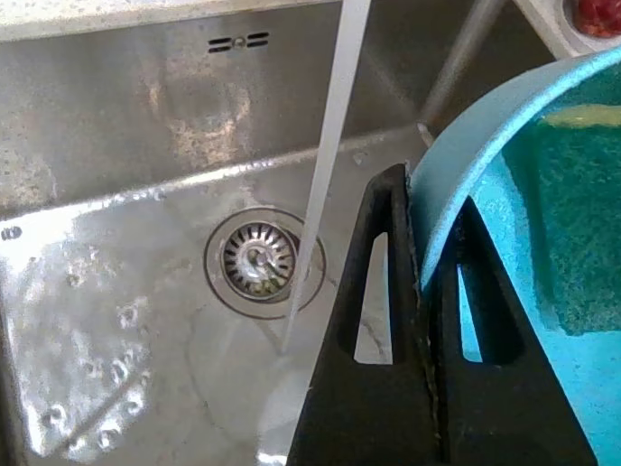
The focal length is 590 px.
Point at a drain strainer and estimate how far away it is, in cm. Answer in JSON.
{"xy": [252, 245], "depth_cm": 58.2}
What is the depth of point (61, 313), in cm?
51.1
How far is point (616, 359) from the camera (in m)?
0.19
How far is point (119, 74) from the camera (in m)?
0.43
